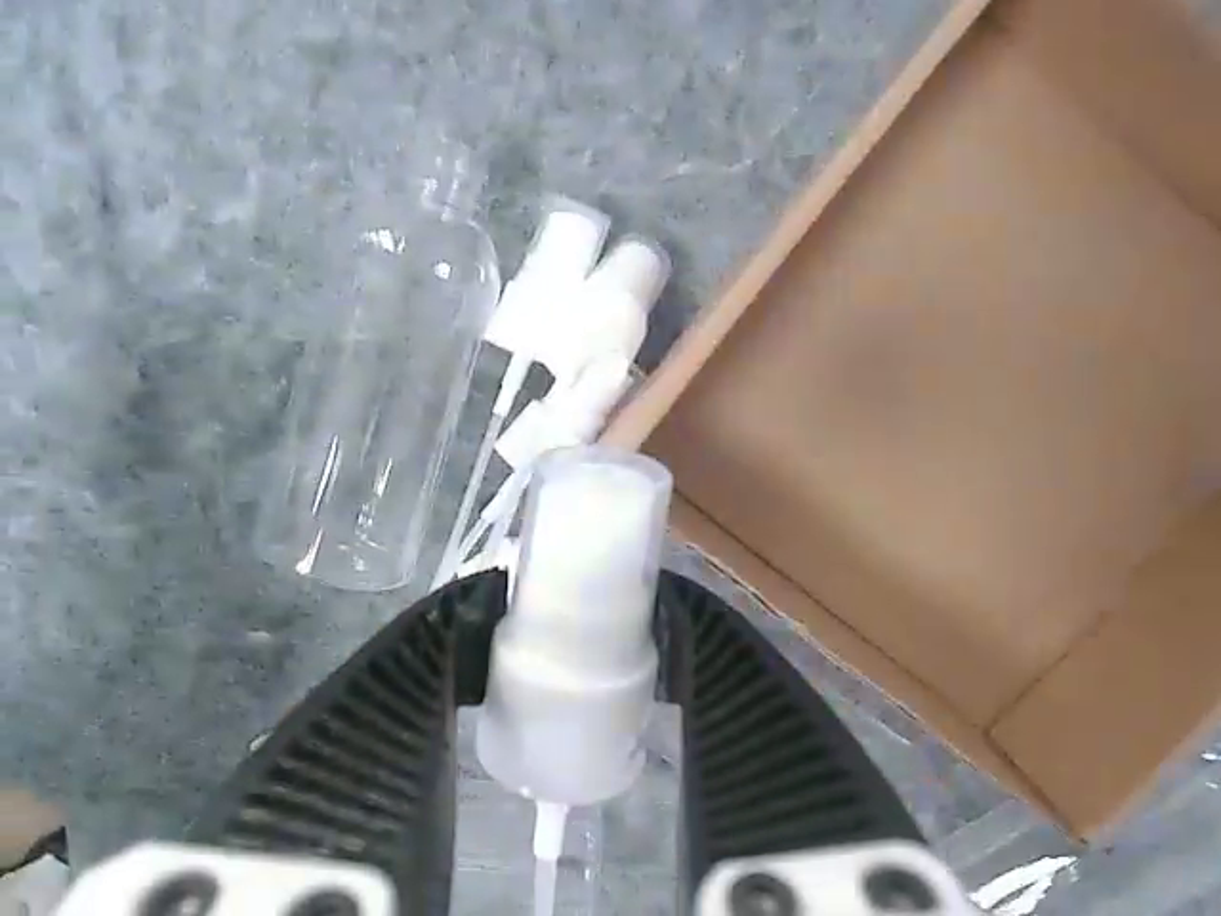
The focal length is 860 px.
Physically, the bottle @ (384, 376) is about 5.2 inches in length.
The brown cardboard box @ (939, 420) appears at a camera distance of 10.0 inches.
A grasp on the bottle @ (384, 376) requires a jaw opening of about 1.8 inches.
